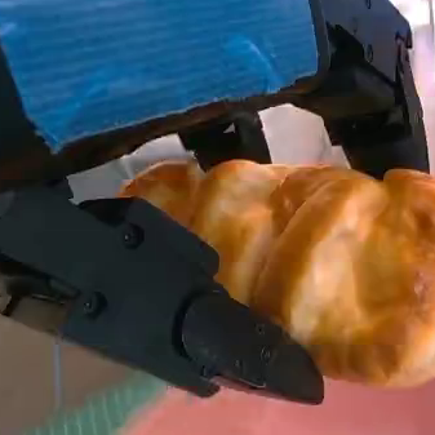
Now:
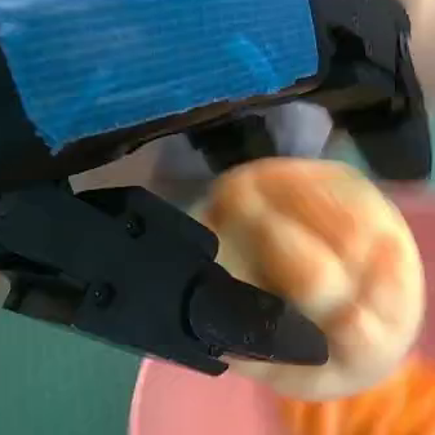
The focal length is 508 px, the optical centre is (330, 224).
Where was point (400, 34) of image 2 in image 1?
on the gripper
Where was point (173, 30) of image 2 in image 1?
on the gripper
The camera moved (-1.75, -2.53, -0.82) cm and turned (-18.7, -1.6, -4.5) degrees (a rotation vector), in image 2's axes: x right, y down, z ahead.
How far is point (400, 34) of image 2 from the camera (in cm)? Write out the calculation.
Same point in image 1: it moves with the camera, so can't triangulate
Estimated depth ≈ 12.0 cm
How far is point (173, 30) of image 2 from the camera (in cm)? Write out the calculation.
Same point in image 1: it moves with the camera, so can't triangulate
Estimated depth ≈ 6.1 cm
